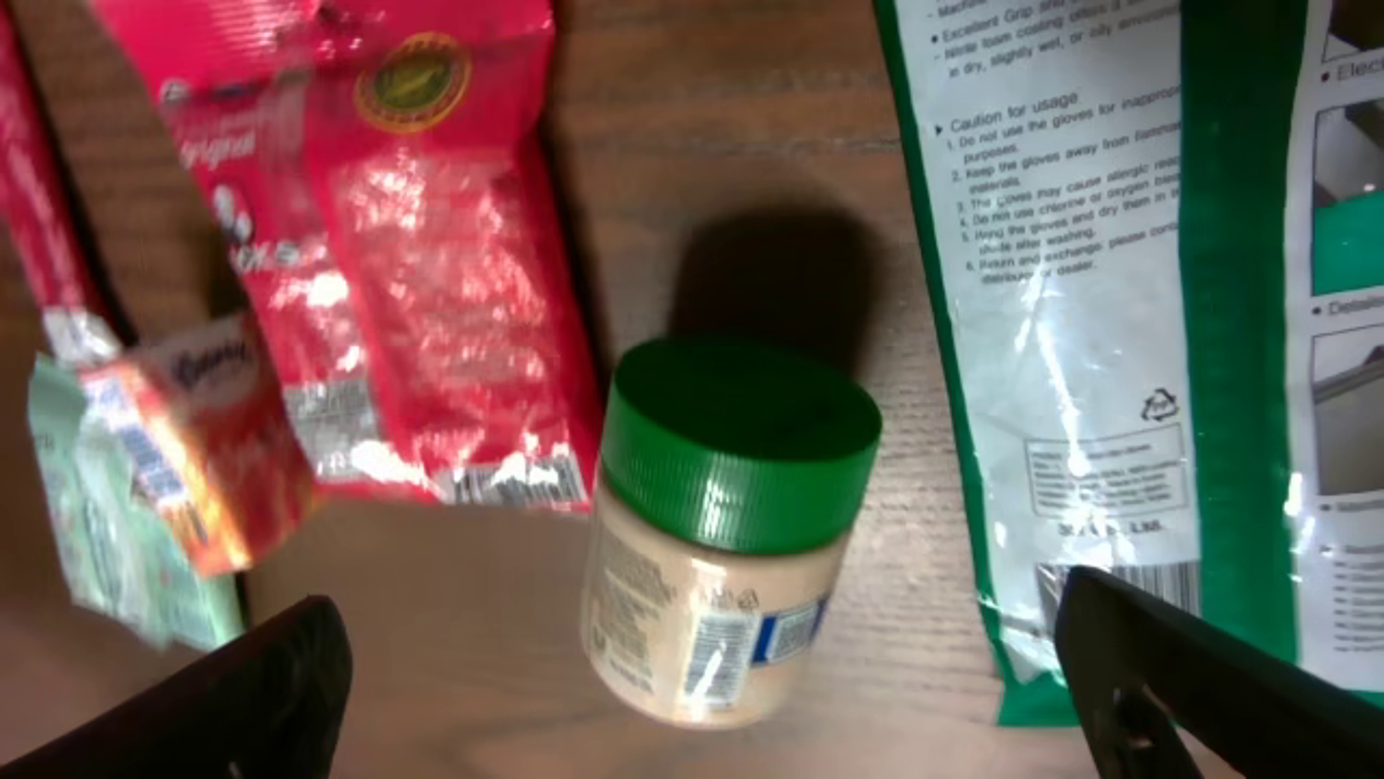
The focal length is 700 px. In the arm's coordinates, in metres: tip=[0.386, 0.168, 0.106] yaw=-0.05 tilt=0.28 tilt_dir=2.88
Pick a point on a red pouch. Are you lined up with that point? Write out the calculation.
Red pouch: at (353, 107)
Going straight down, the gripper lands at: (758, 463)
Gap right in the image ≈ -0.108 m
Gap up in the image ≈ 0.069 m
Image right, in the arm's axes = (cos(yaw), sin(yaw)) = (cos(-0.05), sin(-0.05)) = (0.999, -0.050)
Image up, in the arm's axes = (-sin(yaw), cos(yaw)) = (0.050, 0.999)
Move = gap right * image right + gap up * image up = -0.108 * (0.999, -0.050) + 0.069 * (0.050, 0.999) = (-0.104, 0.074) m
Goal = tip + move = (0.386, 0.168) + (-0.104, 0.074) = (0.282, 0.242) m
Distance to move = sqrt((-0.104)^2 + 0.074^2) = 0.128 m
Lined up (within 0.02 m)? 0.128 >= 0.02, so no
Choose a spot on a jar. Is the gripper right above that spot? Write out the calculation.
Jar: at (742, 429)
Going straight down, the gripper lands at: (758, 463)
Gap right in the image ≈ -0.005 m
Gap up in the image ≈ 0.004 m
Image right, in the arm's axes = (cos(yaw), sin(yaw)) = (cos(-0.05), sin(-0.05)) = (0.999, -0.050)
Image up, in the arm's axes = (-sin(yaw), cos(yaw)) = (0.050, 0.999)
Move = gap right * image right + gap up * image up = -0.005 * (0.999, -0.050) + 0.004 * (0.050, 0.999) = (-0.005, 0.004) m
Goal = tip + move = (0.386, 0.168) + (-0.005, 0.004) = (0.381, 0.172) m
Distance to move = sqrt((-0.005)^2 + 0.004^2) = 0.006 m
Lined up (within 0.02 m)? 0.006 < 0.02, so yes
